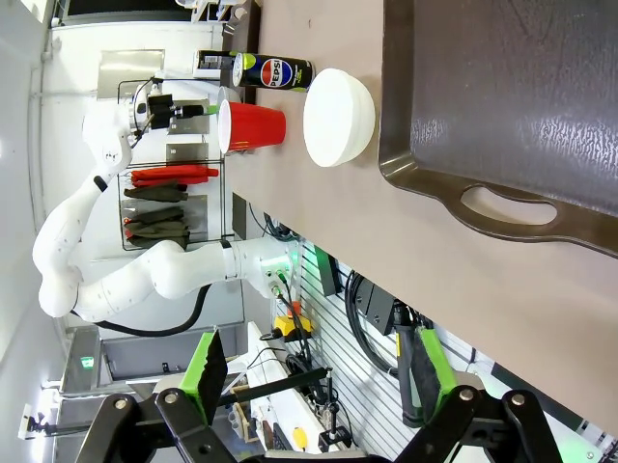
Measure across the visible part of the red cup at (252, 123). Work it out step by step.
Actual span ≈ 7.9 cm
Edge pixels: (252, 104), (252, 149)
Span in pixels = 149 − 104 = 45 px
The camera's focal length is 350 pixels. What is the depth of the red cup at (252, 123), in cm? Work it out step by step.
Distance = focal length × actual span / span in pixels = 350 × 7.9 / 45 = 61.4 cm
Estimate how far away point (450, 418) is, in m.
0.081
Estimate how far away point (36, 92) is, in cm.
264.1
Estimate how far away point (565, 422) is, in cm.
29.3
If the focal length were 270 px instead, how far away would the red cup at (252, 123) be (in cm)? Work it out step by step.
Distance = focal length × actual span / span in pixels = 270 × 7.9 / 45 = 47.4 cm
